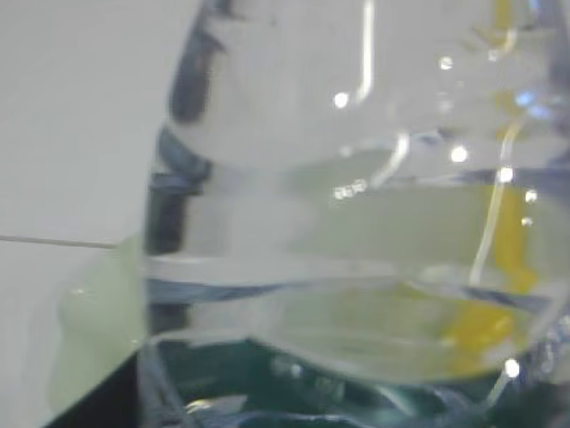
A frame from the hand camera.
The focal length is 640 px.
### Which of the spot at pixel 29,313 and the spot at pixel 517,407 is the camera farther from? Use a full sentence.
Depth comparison of the spot at pixel 29,313 and the spot at pixel 517,407: the farther is the spot at pixel 29,313.

### Which of the spot at pixel 30,175 and the spot at pixel 498,381 is the camera farther from? Use a full sentence.
Depth comparison of the spot at pixel 30,175 and the spot at pixel 498,381: the farther is the spot at pixel 30,175.

### Looking at this photo, what's the depth of the spot at pixel 140,389? Use a full sentence.
The distance from the camera to the spot at pixel 140,389 is 0.089 metres.

### What's the 3D distance the spot at pixel 30,175 to the spot at pixel 517,407? Use a full sentence.
As the crow flies, the spot at pixel 30,175 to the spot at pixel 517,407 is 0.555 metres.

### What's the length of the vector from the spot at pixel 140,389 to the spot at pixel 498,381? Use a full sentence.
The distance separating the spot at pixel 140,389 and the spot at pixel 498,381 is roughly 0.051 metres.

